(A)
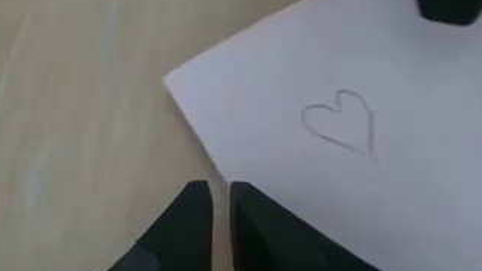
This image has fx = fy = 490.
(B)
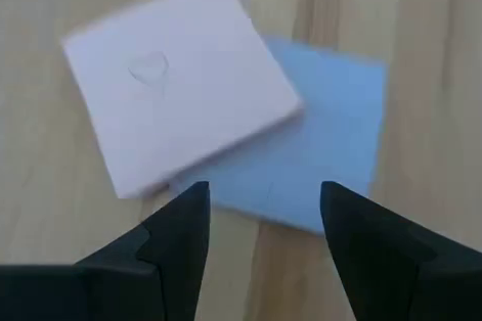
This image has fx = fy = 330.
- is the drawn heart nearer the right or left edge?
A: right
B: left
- B: left
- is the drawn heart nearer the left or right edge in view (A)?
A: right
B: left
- A: right
